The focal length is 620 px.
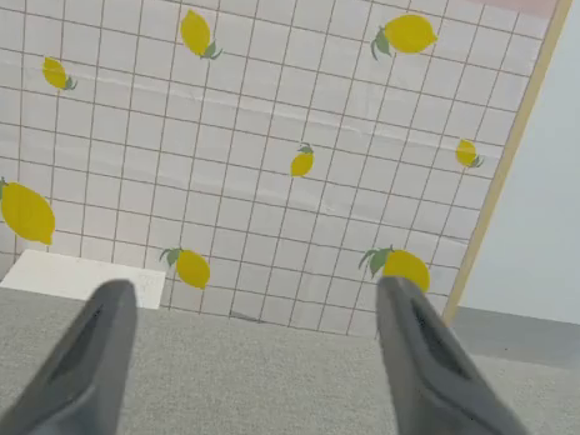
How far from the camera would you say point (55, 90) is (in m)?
0.808

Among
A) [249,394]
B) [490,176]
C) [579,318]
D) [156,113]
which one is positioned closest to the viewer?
[249,394]

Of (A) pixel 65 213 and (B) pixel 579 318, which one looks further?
(B) pixel 579 318

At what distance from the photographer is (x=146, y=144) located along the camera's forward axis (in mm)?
848

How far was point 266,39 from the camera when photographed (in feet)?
2.680

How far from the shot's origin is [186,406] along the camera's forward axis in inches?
12.82

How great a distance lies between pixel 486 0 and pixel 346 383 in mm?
628

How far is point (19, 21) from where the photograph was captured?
770mm

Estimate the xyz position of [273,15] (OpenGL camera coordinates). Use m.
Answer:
(-0.025, 0.263, -0.807)

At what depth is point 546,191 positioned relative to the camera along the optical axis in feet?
3.600

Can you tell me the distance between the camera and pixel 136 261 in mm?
912

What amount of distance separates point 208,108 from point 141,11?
0.149 metres

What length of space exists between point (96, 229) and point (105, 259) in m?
0.051

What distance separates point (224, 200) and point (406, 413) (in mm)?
811

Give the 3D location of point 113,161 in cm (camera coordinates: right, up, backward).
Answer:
(-25.4, 8.1, -85.3)

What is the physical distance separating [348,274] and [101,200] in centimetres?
38.9

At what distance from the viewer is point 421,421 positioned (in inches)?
3.36

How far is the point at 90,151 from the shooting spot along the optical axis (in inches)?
33.21

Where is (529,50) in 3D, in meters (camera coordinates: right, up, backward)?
(0.318, 0.224, -0.862)

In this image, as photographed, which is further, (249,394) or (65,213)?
(65,213)

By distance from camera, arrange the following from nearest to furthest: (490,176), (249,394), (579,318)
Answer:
(249,394)
(490,176)
(579,318)

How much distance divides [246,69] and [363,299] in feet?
1.297
